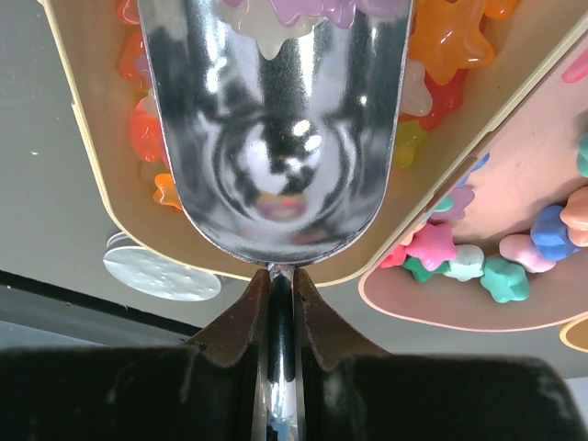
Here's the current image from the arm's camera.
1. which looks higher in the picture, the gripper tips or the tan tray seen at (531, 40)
The tan tray seen at (531, 40) is higher in the picture.
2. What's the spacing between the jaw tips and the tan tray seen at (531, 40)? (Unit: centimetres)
That's about 10.9 centimetres.
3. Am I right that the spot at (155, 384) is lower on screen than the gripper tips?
Yes.
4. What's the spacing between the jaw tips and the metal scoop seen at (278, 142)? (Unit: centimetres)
That's about 6.9 centimetres.
